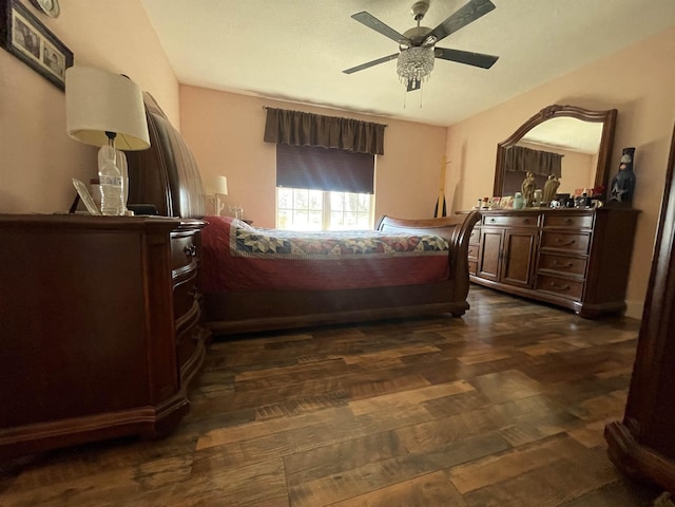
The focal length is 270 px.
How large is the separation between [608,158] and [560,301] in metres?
1.42

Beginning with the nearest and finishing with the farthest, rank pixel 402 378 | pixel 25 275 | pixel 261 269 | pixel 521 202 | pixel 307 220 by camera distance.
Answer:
pixel 25 275, pixel 402 378, pixel 261 269, pixel 521 202, pixel 307 220

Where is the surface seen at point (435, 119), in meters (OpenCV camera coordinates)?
(1.57, -2.15, 4.38)

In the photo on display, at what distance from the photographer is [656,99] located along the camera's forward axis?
7.45ft

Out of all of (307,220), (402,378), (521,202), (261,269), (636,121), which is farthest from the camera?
(307,220)

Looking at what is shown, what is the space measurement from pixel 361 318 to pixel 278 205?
2.61 m

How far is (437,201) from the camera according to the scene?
15.6ft

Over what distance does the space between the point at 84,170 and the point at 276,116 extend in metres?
2.79

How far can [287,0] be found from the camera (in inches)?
80.3

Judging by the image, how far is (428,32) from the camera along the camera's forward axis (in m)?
1.96

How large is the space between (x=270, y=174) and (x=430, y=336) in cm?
311

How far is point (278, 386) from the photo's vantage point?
129cm

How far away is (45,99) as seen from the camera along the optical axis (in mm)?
1159

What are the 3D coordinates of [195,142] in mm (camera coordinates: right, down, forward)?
(-1893, -1485, 3635)

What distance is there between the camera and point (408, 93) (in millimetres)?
3529

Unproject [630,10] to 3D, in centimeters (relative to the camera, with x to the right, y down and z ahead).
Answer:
(218, -181, 203)

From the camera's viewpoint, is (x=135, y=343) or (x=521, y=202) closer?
(x=135, y=343)

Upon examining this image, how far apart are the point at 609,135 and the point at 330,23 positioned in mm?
2729

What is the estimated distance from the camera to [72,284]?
2.72 feet

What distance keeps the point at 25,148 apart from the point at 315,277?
1463 millimetres

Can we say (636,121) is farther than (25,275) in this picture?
Yes

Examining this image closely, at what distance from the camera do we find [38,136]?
1.12m

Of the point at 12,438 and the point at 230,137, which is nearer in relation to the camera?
the point at 12,438
